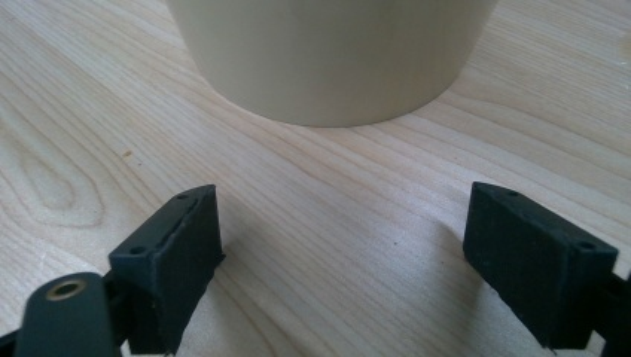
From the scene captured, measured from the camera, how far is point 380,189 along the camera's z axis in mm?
113

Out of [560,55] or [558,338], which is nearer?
[558,338]

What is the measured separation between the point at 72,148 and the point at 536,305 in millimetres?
153

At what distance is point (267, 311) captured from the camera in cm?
9.4

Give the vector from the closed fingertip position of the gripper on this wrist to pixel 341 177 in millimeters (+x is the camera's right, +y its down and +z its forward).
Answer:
(1, -7, 3)

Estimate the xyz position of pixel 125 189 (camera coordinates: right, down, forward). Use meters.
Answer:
(-0.066, 0.004, 0.113)

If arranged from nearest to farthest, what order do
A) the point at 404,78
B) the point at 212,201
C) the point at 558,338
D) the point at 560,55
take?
the point at 558,338
the point at 212,201
the point at 404,78
the point at 560,55

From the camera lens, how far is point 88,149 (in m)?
0.121

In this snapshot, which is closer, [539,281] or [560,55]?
[539,281]

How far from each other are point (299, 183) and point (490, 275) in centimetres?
6.4

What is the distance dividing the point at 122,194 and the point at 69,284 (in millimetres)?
66

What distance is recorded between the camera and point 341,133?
12.5 cm

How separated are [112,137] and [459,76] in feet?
0.474

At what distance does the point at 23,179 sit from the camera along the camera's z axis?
11.5 cm

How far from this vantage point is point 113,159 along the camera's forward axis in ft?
0.390

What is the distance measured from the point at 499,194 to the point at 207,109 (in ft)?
0.353

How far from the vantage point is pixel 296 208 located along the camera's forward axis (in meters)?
0.109

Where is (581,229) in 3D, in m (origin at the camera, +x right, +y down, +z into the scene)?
(0.052, 0.010, 0.063)

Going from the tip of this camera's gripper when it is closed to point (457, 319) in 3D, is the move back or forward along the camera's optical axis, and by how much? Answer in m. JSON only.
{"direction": "back", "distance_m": 0.020}

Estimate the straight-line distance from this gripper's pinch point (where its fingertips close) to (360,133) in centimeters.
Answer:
2.9

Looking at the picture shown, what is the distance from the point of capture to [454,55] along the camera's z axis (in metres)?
0.118

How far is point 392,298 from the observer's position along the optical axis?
9.5 centimetres

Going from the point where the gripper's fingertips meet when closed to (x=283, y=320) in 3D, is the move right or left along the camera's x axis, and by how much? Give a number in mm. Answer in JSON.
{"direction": "left", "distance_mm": 18}

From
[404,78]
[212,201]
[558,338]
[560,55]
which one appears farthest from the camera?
[560,55]

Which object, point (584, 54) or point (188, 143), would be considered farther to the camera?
point (584, 54)

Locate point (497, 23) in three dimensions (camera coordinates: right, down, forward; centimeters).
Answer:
(9.0, -7.7, 15.8)
